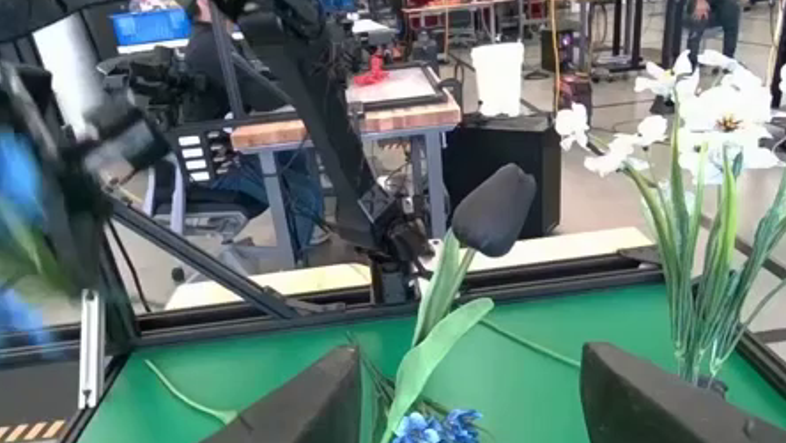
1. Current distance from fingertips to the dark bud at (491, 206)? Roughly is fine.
Approximately 18cm.
